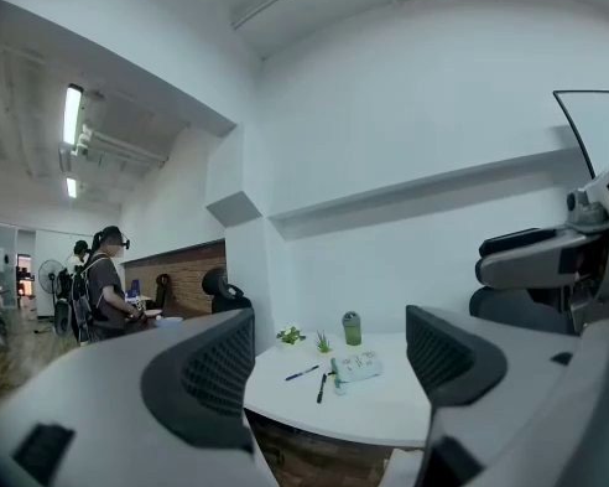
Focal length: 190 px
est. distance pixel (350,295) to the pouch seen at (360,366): 0.49 m
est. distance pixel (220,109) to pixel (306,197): 0.83 m
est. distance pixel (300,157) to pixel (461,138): 0.88 m
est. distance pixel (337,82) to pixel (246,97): 0.73 m
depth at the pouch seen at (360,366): 0.57 m
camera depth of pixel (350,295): 1.04 m
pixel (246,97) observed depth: 1.20 m
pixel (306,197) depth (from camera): 1.02 m
